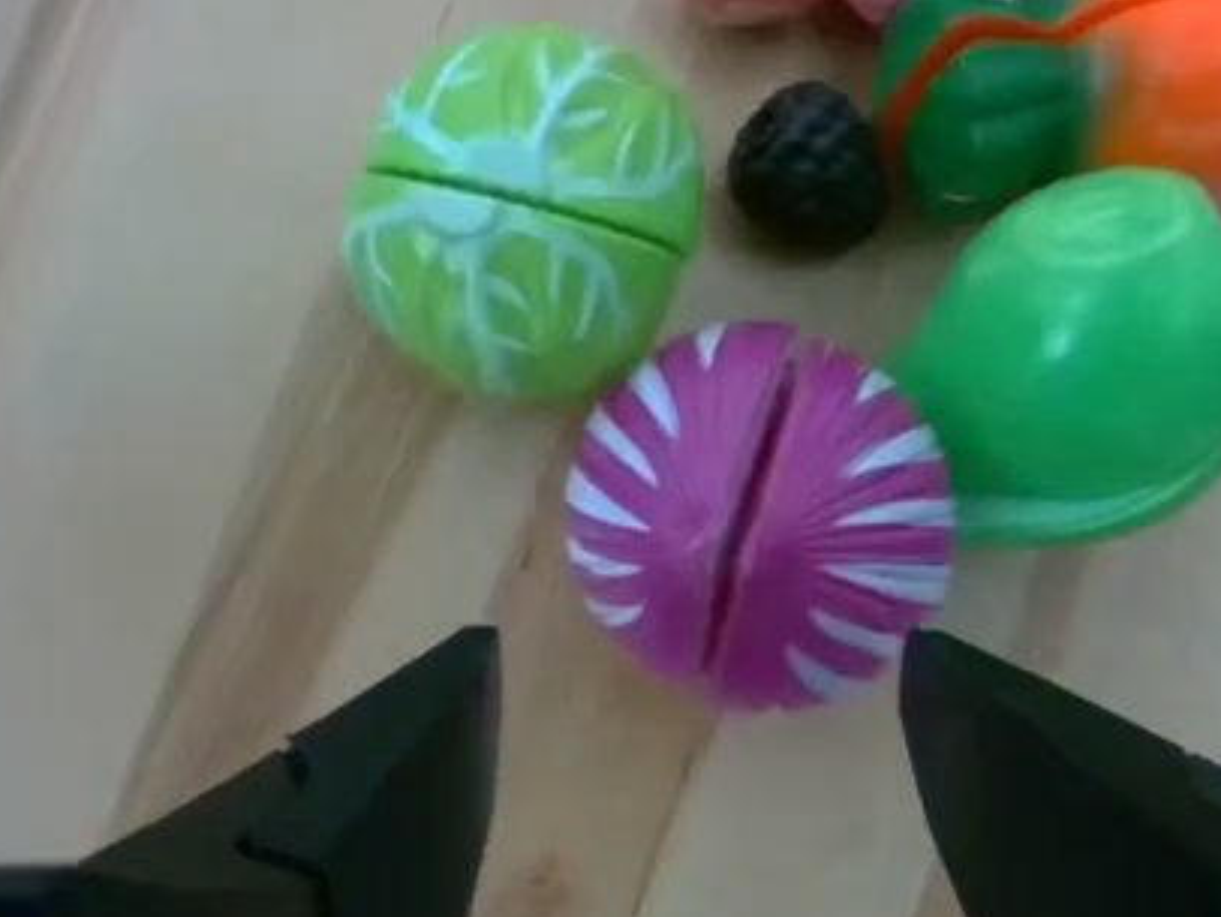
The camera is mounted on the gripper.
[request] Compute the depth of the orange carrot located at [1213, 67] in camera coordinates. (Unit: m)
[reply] 0.141 m.
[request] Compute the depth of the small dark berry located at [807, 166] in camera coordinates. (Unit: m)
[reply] 0.149 m.
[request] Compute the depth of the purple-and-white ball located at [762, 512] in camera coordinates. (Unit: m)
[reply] 0.122 m.
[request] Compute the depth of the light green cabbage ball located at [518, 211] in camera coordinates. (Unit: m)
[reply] 0.121 m.
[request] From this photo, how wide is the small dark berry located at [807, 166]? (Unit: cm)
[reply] 2.4 cm.
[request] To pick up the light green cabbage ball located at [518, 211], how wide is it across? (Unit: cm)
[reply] 4.4 cm.
